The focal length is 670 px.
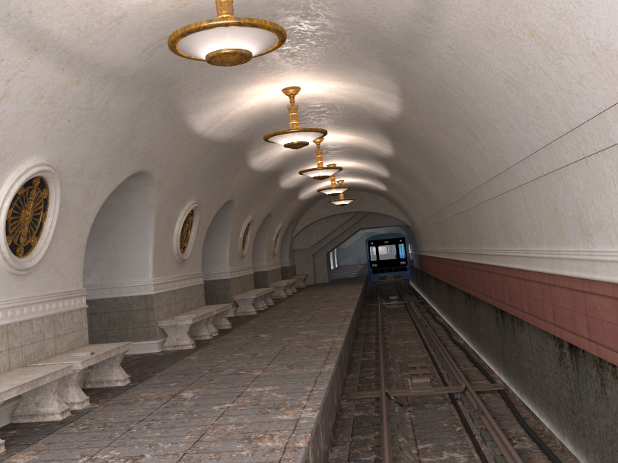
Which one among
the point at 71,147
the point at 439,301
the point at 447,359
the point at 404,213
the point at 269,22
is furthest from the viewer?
the point at 404,213

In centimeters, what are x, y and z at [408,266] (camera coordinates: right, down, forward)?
(506, 178, 3481)

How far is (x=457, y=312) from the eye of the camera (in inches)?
692

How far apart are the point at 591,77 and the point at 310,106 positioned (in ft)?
25.3

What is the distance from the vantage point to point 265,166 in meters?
16.2

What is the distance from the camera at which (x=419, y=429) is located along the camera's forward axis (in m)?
9.45

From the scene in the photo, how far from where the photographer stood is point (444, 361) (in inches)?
548

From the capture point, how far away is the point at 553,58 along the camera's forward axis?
4910 millimetres

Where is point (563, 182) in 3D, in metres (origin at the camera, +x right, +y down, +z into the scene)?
(2.28, -0.44, 6.15)

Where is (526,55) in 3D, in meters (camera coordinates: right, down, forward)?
(1.69, -1.38, 5.30)

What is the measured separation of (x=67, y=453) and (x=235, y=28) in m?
3.63

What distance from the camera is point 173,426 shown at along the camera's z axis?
5962 mm

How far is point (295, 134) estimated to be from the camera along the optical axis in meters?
10.1

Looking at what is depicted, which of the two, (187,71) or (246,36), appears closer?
(246,36)

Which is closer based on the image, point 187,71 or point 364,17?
point 364,17

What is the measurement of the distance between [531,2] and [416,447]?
5906 millimetres

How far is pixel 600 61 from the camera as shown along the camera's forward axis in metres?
4.30

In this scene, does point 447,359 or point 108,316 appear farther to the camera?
point 447,359

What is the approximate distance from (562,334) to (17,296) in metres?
5.69

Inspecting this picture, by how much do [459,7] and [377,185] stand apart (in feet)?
63.8

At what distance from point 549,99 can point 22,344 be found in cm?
566

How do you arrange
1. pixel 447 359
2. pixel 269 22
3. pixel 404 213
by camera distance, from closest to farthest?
pixel 269 22 < pixel 447 359 < pixel 404 213

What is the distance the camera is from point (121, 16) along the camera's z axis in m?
6.18
